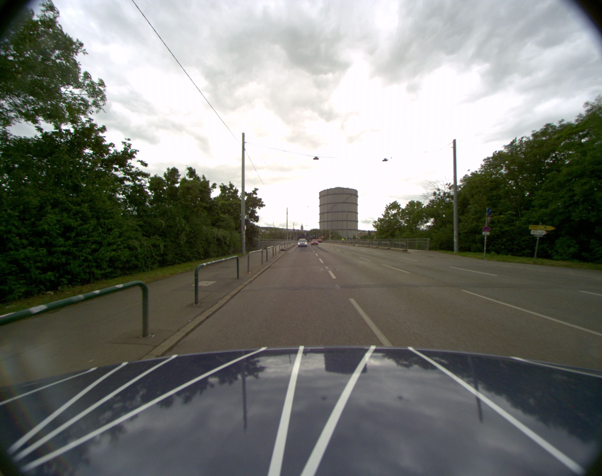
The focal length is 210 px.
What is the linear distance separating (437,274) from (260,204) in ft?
68.2

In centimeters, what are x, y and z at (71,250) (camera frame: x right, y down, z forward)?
(-655, 29, 601)

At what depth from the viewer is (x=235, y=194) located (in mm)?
23896

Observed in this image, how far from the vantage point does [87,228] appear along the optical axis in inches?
247

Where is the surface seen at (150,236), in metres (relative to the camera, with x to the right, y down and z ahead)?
(-7.18, -0.16, 9.99)

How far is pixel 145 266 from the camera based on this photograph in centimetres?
921

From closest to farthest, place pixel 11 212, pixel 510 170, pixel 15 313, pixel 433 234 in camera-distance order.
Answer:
pixel 15 313
pixel 11 212
pixel 510 170
pixel 433 234

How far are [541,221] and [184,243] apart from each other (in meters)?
26.4

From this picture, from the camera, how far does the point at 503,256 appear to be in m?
17.5

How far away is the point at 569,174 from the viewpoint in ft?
48.1

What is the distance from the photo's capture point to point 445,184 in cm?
2501

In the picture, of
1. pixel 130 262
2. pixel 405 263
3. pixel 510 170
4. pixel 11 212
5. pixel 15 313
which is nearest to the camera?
pixel 15 313

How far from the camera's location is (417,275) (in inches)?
369

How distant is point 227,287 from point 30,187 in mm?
5846

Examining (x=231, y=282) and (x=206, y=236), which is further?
(x=206, y=236)

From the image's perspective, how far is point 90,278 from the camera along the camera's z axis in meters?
6.88

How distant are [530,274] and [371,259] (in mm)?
8650

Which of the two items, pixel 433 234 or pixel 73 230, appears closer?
pixel 73 230

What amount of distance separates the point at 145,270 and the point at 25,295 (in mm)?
4220

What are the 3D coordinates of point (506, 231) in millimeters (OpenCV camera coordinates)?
(18637, -809, 19264)

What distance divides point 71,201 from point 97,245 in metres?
1.42

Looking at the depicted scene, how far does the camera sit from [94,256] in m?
6.93
